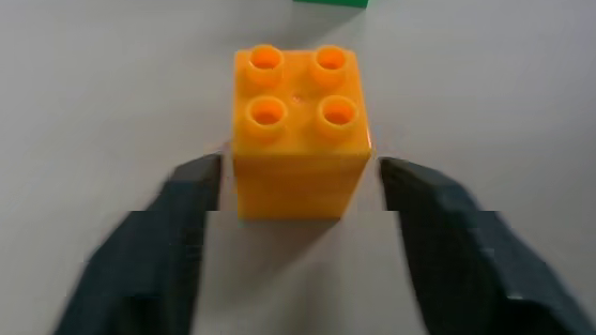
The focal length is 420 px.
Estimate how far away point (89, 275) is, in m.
0.07
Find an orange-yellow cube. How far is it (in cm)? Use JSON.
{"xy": [301, 145], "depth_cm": 9.8}
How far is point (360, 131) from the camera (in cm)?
9.9
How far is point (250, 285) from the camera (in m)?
0.11
